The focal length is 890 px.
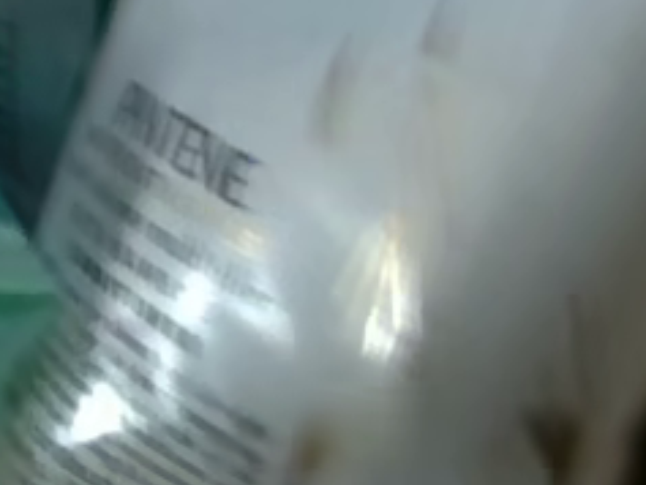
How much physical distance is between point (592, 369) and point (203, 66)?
3.6 cm

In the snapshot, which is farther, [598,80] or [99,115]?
[99,115]

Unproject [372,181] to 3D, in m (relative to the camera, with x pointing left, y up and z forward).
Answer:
(-0.003, 0.004, 0.062)

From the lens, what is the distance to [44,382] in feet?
0.269

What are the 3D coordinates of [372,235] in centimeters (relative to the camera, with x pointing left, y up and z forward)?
(-0.3, 0.0, 6.3)

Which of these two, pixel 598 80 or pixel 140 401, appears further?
pixel 140 401

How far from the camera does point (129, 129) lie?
76 millimetres

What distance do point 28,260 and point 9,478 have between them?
2.3 cm

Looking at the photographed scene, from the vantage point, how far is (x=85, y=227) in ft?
0.260

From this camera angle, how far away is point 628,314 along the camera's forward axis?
62 millimetres

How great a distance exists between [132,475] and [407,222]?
36 mm

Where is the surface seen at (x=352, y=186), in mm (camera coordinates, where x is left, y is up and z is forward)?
(-2, 4, 63)

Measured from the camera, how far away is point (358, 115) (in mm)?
62

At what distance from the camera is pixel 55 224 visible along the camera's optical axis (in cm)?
8.4

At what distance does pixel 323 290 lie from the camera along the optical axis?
6.6 centimetres

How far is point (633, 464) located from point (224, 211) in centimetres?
5.1

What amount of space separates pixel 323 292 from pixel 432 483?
0.016m

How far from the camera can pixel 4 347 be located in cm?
8.2

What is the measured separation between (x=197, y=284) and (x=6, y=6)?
0.205 feet

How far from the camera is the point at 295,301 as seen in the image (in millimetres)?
67
